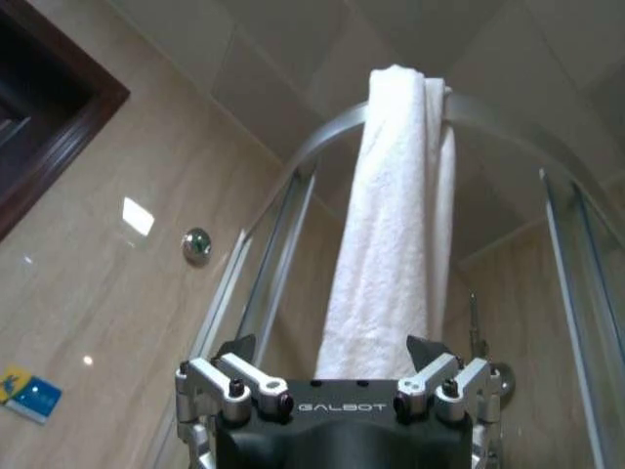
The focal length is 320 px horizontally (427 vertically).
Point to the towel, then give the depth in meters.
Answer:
(391,216), 0.420 meters

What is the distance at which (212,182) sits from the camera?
1195 mm

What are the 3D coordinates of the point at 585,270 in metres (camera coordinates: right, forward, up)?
(0.496, 0.583, -0.046)

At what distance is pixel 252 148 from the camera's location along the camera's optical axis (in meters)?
1.349

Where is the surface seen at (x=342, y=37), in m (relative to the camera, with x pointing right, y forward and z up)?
(0.082, 1.013, 0.477)

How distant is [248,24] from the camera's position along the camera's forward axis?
1079mm

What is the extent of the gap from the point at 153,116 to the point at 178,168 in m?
0.171

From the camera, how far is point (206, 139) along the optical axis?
1238 mm

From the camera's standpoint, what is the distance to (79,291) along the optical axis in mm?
849

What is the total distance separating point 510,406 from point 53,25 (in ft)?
5.656

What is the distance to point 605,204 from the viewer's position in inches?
27.48

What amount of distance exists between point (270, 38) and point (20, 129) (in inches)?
31.92

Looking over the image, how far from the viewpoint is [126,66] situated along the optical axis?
1.148m

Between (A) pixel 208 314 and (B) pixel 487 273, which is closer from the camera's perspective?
(A) pixel 208 314

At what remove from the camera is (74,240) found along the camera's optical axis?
884 millimetres

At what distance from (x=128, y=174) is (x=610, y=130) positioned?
149.2 centimetres

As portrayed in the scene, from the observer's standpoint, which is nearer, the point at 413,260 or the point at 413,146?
the point at 413,260

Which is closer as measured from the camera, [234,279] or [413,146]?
[413,146]
